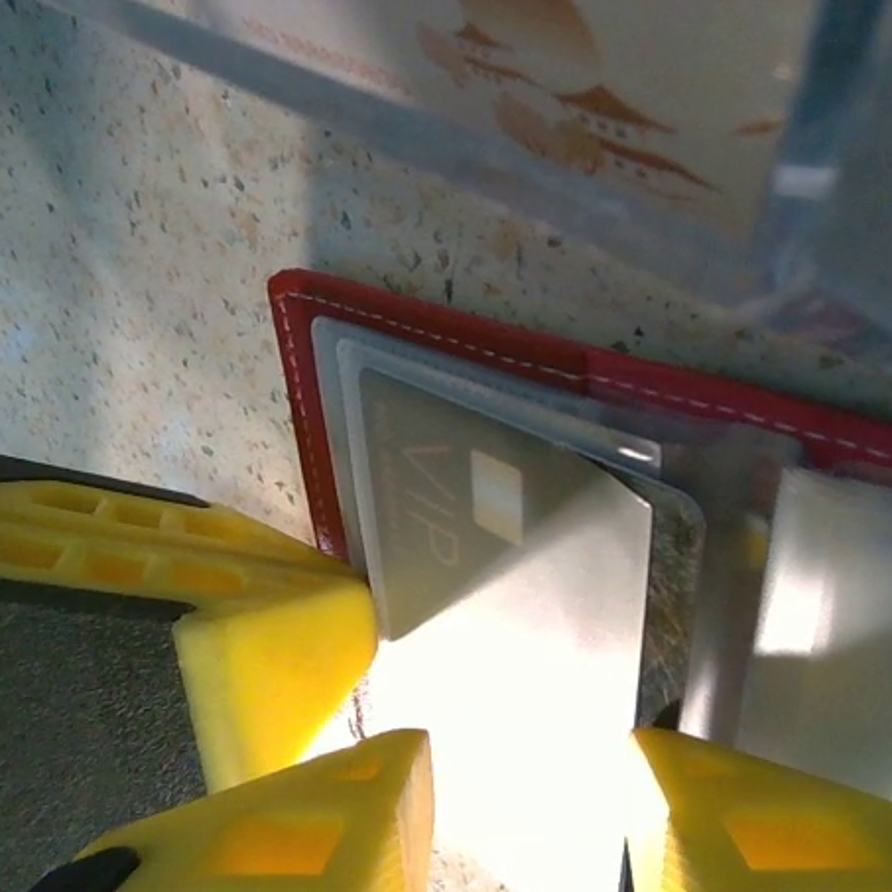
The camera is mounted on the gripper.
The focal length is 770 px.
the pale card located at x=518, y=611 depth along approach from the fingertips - 2 cm.
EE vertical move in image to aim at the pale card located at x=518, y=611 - Up.
